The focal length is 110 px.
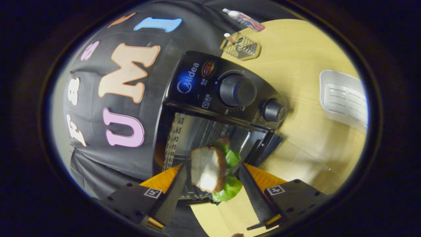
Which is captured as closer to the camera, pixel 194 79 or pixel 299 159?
pixel 194 79

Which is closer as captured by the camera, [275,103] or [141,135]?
[275,103]

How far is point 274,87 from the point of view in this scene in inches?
7.97

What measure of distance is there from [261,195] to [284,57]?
306 mm

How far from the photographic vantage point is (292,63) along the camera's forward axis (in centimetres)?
15.5

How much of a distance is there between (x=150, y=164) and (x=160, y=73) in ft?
2.410

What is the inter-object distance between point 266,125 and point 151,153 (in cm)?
77.1

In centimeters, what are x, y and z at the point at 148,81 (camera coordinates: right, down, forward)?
(-33.9, -24.9, 44.8)

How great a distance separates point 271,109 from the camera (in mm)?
124

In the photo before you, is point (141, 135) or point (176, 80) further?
point (141, 135)

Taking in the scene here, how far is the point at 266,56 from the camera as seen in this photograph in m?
0.227

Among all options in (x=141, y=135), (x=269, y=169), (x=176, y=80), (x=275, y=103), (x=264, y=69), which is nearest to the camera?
(x=176, y=80)

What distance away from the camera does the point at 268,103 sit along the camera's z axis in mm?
128

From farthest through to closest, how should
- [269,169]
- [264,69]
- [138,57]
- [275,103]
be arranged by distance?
[138,57] > [264,69] > [269,169] > [275,103]

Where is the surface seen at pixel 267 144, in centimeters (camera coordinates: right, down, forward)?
(9.4, 4.4, 16.9)

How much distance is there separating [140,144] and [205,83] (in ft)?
2.421

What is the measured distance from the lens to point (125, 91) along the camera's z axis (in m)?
0.415

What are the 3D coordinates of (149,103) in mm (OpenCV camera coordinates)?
(-350, -122, 512)

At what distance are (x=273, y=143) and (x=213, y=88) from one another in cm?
14.6

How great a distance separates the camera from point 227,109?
107mm

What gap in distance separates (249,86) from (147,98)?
1.875ft

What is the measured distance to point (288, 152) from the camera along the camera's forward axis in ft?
0.497

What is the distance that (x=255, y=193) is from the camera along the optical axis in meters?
0.071
